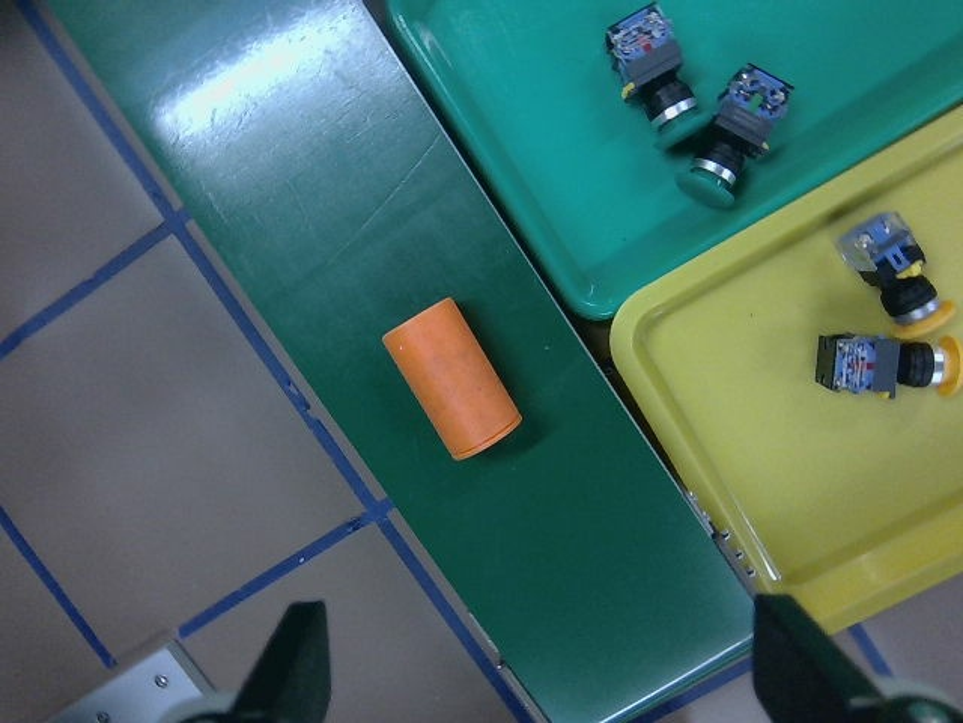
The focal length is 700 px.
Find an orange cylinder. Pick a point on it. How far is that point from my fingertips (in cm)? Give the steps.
Where the fingertips would meet: at (536, 613), depth ~ 16.0 cm
Orange cylinder: at (440, 357), depth ~ 37.8 cm
Ahead = object depth - fingertip depth = 37.8 - 16.0 = 21.8 cm
Right of the fingertips ~ -3.6 cm
Down from the fingertips ~ -6.0 cm
Distance = sqrt(ahead**2 + right**2 + down**2) = sqrt(21.8**2 + (-3.6)**2 + (-6.0)**2) = 22.9 cm
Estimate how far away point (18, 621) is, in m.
0.541
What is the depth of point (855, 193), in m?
0.418
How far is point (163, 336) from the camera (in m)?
0.494
